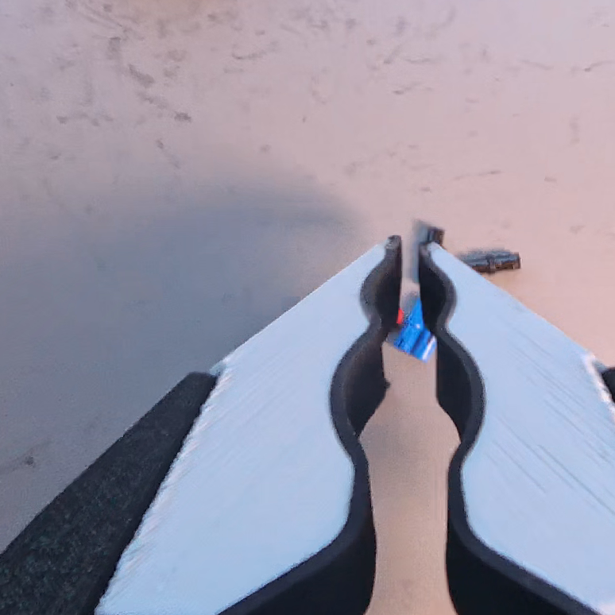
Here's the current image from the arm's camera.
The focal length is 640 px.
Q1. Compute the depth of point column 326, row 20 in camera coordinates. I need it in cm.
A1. 18.2

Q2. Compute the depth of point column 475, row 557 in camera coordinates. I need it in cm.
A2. 6.8

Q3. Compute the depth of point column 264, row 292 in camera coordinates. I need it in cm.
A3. 17.8

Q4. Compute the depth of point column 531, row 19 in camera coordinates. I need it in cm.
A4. 17.5

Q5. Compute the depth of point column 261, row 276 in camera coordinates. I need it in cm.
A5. 17.8

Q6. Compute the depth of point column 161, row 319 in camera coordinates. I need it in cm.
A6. 18.1

